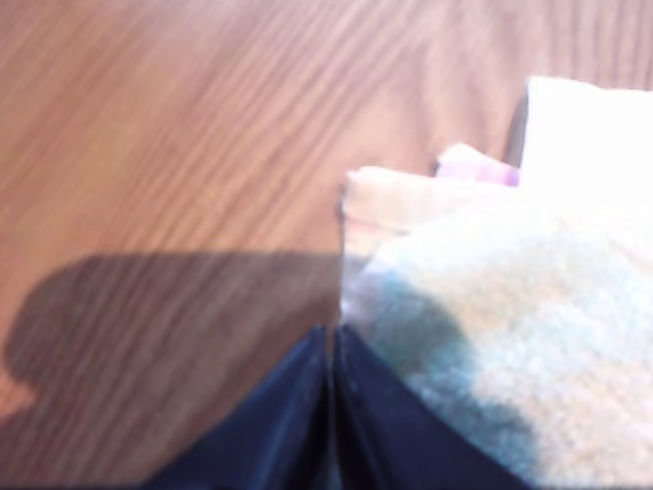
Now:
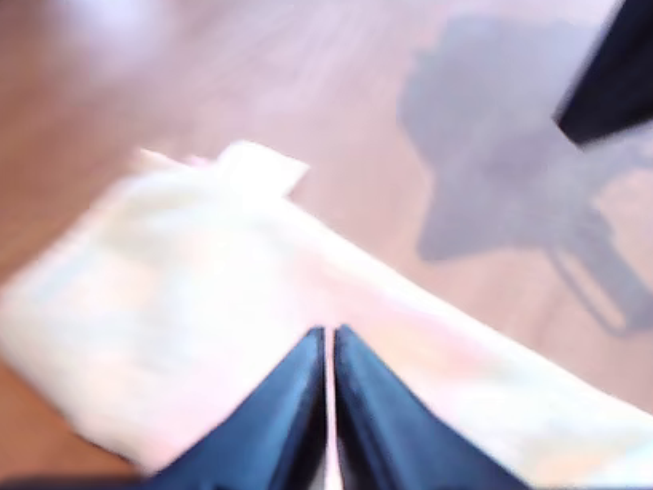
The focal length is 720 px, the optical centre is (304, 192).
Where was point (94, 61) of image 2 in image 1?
out of view
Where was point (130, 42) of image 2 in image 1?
out of view
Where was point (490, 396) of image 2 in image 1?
out of view
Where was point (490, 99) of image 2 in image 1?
out of view
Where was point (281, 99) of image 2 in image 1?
out of view
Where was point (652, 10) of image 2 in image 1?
moved
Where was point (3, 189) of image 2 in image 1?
[103, 291]
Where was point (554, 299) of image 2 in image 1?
out of view
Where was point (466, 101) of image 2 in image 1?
out of view
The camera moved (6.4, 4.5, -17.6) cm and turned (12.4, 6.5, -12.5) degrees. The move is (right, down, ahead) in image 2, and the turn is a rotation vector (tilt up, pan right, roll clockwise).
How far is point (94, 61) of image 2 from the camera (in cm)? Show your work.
In image 1: out of view, so can't triangulate
Estimated depth ≈ 38.4 cm
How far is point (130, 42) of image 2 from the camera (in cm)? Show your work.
In image 1: out of view, so can't triangulate
Estimated depth ≈ 39.6 cm
